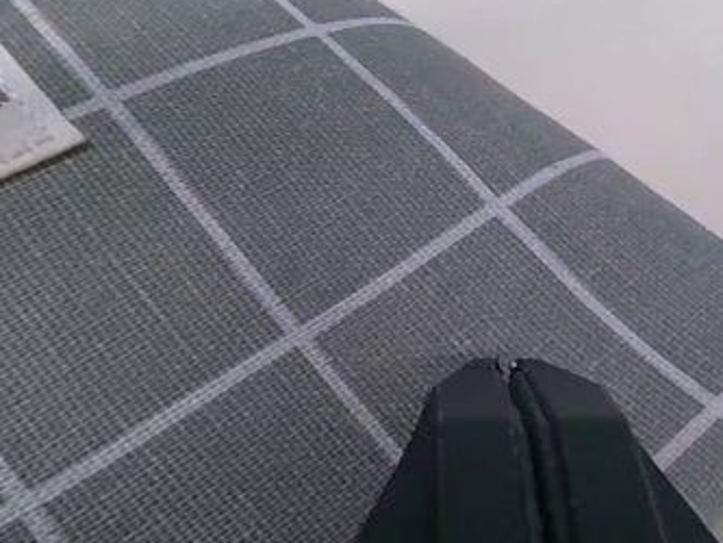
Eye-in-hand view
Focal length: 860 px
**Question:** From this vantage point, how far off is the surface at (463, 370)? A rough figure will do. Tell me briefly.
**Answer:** Around 0.09m.

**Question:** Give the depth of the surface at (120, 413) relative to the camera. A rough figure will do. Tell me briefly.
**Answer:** Approximately 0.09m.

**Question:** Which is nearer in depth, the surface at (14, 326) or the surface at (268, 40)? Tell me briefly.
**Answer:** I'd say the surface at (14, 326).

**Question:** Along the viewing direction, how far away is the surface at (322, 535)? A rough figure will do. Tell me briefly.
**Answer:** It's 0.09m away.

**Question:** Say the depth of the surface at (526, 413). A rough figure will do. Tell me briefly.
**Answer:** That's 0.08m.

